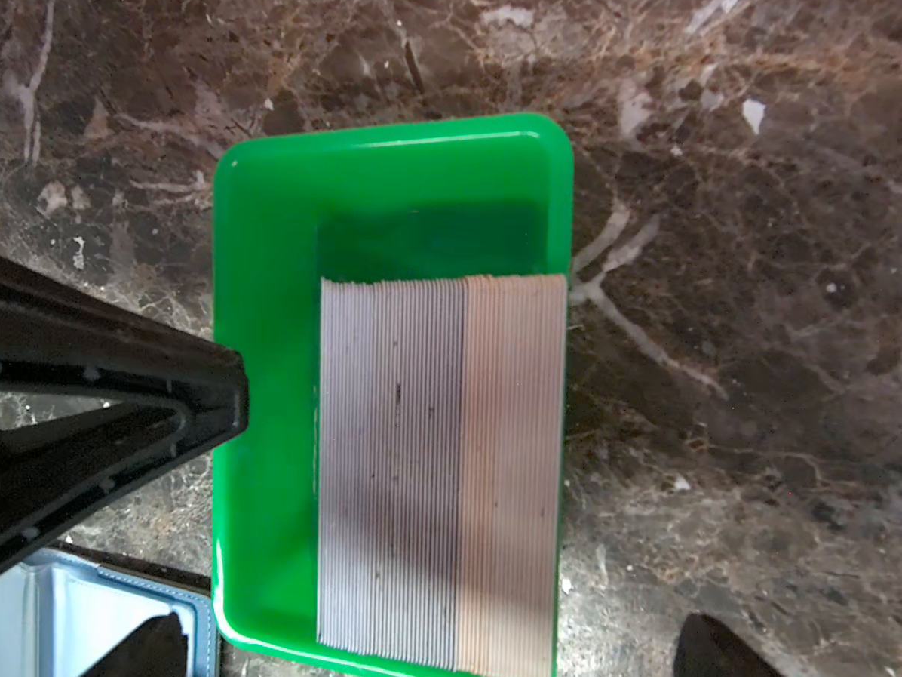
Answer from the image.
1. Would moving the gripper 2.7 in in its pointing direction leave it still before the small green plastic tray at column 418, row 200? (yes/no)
Yes
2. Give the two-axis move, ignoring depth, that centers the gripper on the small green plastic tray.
Left: 0.0 in and up: 2.2 in
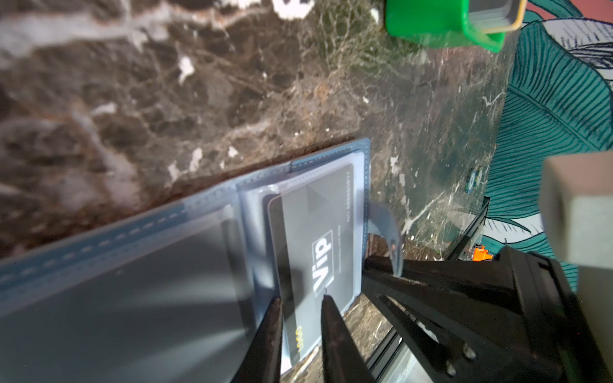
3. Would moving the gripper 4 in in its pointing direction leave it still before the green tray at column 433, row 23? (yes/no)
No
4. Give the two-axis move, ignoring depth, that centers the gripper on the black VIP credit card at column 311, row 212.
Right: 0.2 in and up: 1.3 in
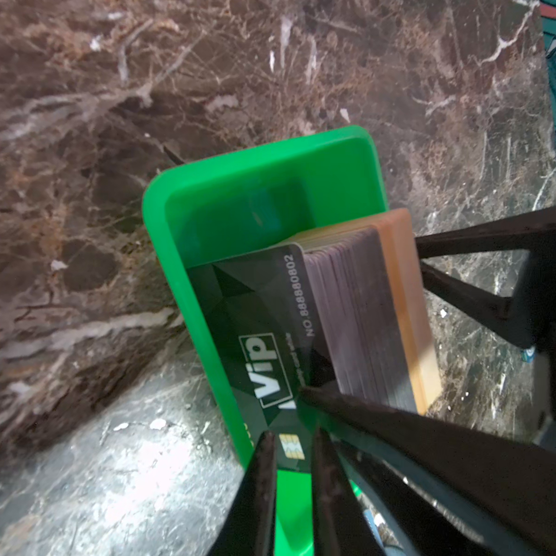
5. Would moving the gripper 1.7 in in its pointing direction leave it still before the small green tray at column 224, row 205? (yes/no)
Yes
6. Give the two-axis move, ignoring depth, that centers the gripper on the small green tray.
Left: 1.1 in and up: 2.0 in
